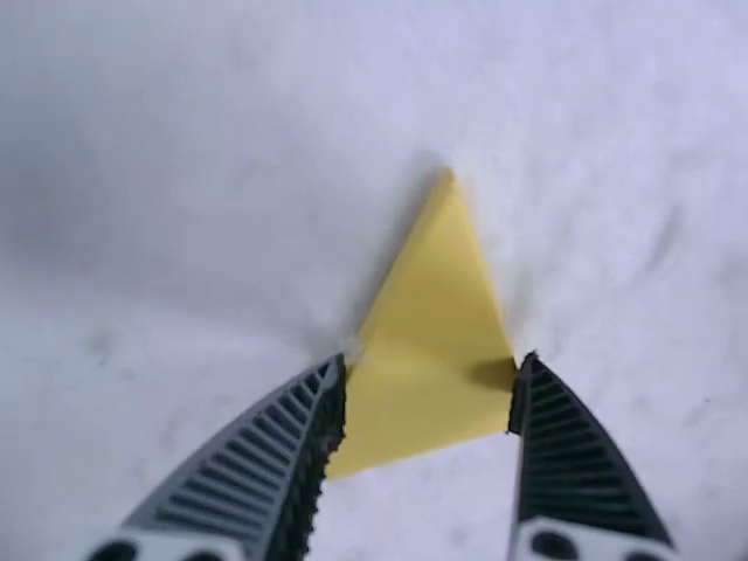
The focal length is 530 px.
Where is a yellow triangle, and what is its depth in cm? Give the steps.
Location: (429, 385)
Endpoints: (367, 318), (510, 349)
Size in pixels = √((510 - 367)² + (349 - 318)²) = 146 px
True size ≈ 3.3 cm
Distance = focal length · true size / size in pixels = 530 · 3.3 / 146 = 12.0 cm
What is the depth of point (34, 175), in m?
0.112
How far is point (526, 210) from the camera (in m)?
0.112
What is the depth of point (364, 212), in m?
0.114
